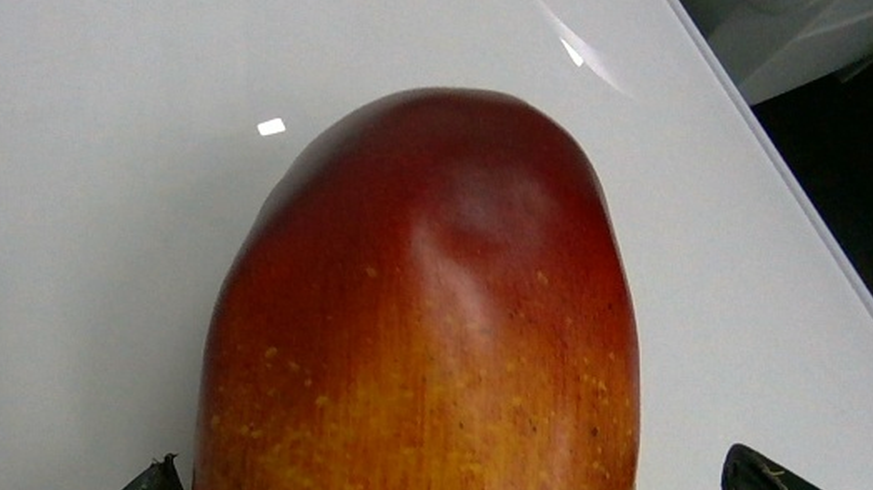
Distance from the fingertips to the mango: three centimetres.
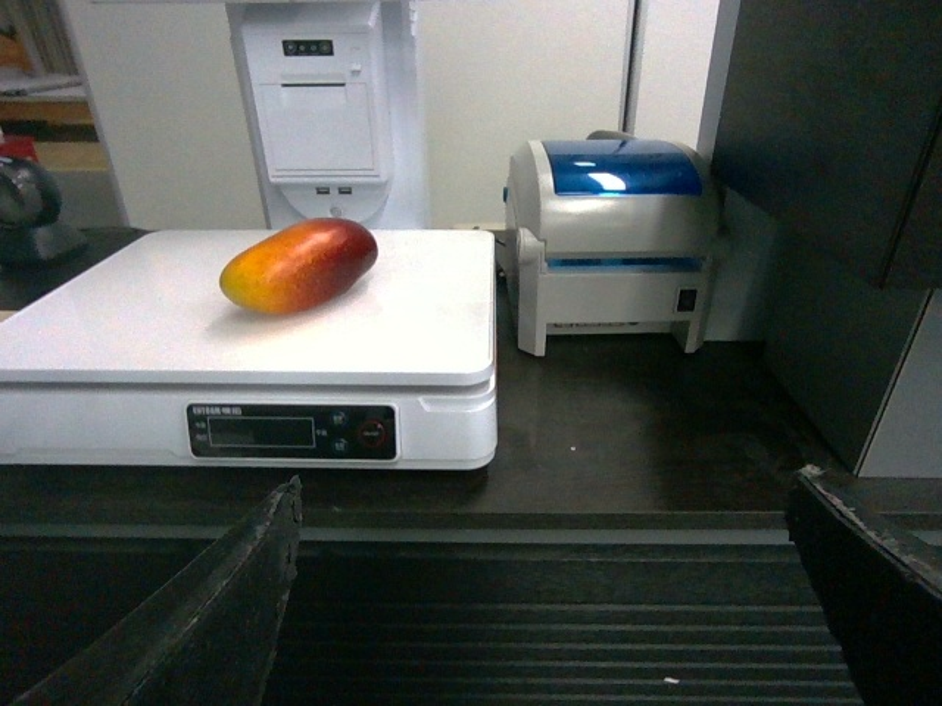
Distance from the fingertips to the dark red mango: thirty-five centimetres.
